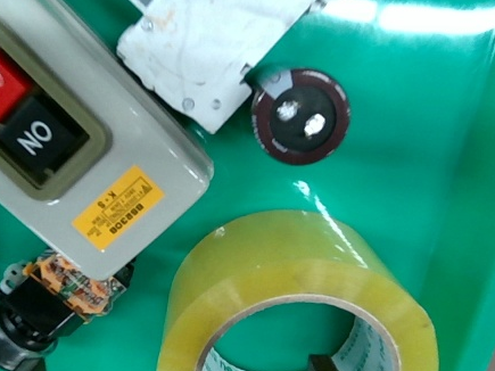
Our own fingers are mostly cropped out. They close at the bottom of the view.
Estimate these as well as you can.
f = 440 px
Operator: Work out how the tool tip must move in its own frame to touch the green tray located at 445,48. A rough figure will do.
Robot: The green tray located at 445,48 is 0.11 metres right, 0.12 metres up and 0.02 metres forward.
